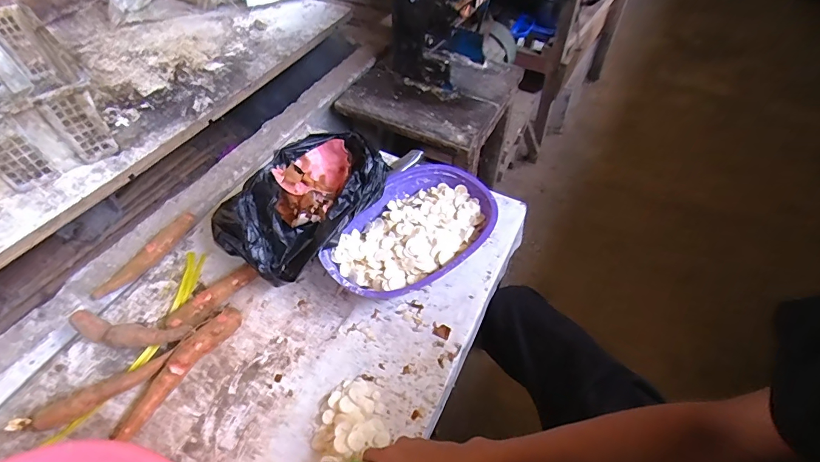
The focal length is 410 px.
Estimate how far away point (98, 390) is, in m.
0.549
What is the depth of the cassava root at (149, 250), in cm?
71.1
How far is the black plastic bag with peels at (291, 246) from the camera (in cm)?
70.7
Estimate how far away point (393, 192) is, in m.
0.659
